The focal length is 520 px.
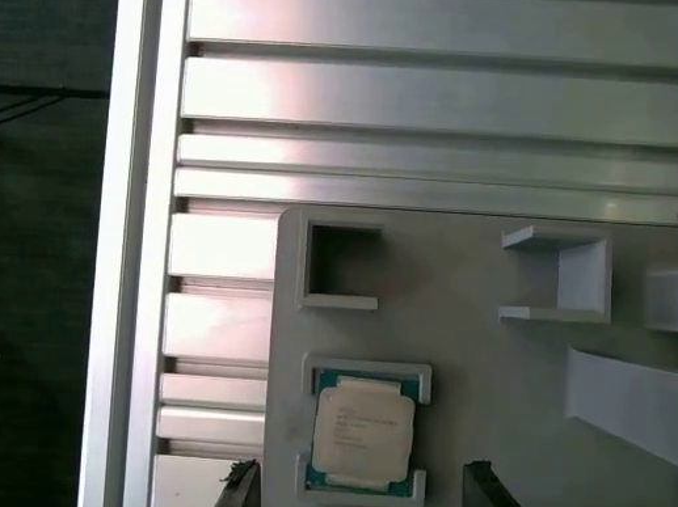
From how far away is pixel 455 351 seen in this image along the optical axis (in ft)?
0.807

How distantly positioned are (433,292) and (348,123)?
9.3 cm

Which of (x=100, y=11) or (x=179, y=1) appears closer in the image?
(x=179, y=1)

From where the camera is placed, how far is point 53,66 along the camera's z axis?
3.783 feet

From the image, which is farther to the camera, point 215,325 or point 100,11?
point 100,11

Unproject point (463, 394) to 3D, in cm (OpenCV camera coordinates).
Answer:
(5.9, 6.7, 24.4)

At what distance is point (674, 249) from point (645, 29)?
0.111 meters

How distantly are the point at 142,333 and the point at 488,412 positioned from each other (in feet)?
0.565

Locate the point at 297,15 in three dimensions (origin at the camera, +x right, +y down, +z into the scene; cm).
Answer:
(-2.1, -12.1, 26.7)

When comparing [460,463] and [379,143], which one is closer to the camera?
[460,463]

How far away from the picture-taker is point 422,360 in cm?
24.6

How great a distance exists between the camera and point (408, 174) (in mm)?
261

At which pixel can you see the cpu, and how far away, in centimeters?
(365,431), 22.8 centimeters

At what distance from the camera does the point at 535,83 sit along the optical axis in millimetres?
263

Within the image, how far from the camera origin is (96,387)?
0.252m

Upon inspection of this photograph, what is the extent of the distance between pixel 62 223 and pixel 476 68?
1.079m

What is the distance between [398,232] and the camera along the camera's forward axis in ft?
0.825

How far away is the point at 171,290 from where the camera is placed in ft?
0.852
